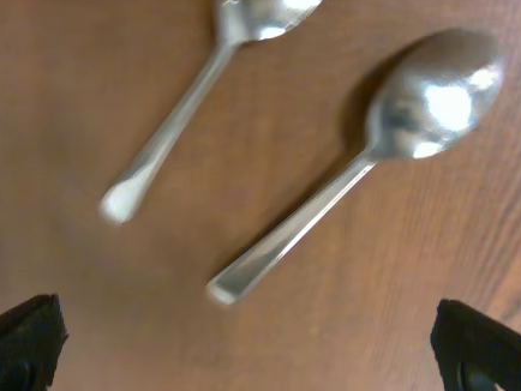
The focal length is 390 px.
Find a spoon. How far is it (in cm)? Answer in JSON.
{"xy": [433, 101], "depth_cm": 16.7}
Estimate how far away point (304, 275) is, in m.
0.212
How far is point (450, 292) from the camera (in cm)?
19.4
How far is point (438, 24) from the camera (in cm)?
16.7
